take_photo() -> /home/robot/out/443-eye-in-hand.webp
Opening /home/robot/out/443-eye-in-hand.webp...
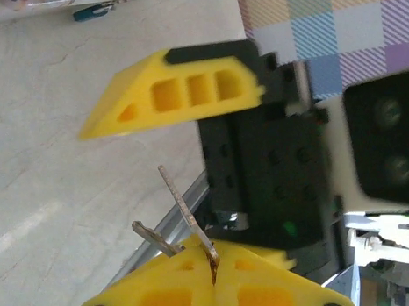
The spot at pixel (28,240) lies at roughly 31.2 centimetres from the camera.
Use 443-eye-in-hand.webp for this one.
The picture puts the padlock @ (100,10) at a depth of 32.1 centimetres.
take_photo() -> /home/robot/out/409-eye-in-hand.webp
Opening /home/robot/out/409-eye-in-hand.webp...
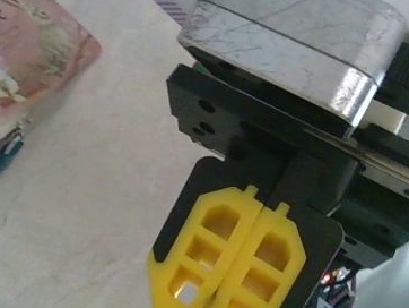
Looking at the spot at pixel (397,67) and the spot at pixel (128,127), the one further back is the spot at pixel (128,127).
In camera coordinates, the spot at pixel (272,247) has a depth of 13.9 centimetres.
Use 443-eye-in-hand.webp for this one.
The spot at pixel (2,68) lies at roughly 29.1 centimetres from the camera.
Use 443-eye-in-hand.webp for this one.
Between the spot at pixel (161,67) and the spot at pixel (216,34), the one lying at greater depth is the spot at pixel (216,34).
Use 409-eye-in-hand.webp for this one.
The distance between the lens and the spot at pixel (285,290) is 13.2 centimetres.
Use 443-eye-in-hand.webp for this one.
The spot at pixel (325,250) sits 14.2 centimetres from the camera.
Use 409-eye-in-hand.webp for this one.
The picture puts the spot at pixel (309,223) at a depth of 13.3 centimetres.
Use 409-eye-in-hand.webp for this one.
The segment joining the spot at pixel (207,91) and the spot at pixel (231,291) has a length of 6.5 centimetres.
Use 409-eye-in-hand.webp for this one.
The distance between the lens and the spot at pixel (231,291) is 13.6 centimetres.
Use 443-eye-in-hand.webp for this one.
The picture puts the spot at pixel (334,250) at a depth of 15.1 centimetres.
